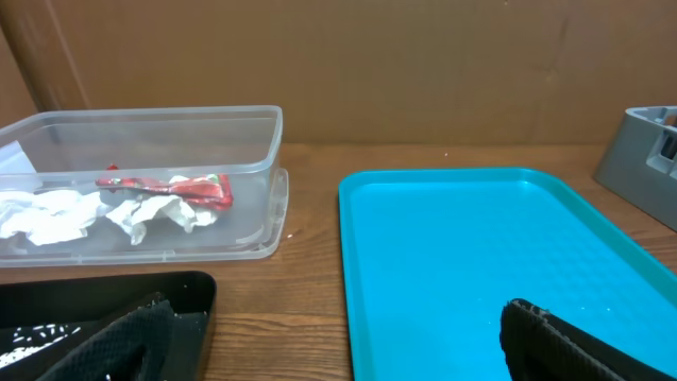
Seen from the camera, of the spot at pixel (447, 236) and the spot at pixel (435, 342) the further one is the spot at pixel (447, 236).
Along the optical axis, the spot at pixel (445, 21) is offset behind the spot at pixel (538, 288) by 19 cm.
A straight line from the spot at pixel (445, 21) to the spot at pixel (435, 342) would be 45 cm long.
Looking through the camera, the spot at pixel (384, 57) is about 54 cm away.
In this image, the depth of the spot at pixel (365, 84) is roughly 57 cm.
Relative to the camera, the spot at pixel (109, 245) sits at a depth of 35 cm.
From the spot at pixel (109, 245) to the spot at pixel (384, 57) it is 45 cm.
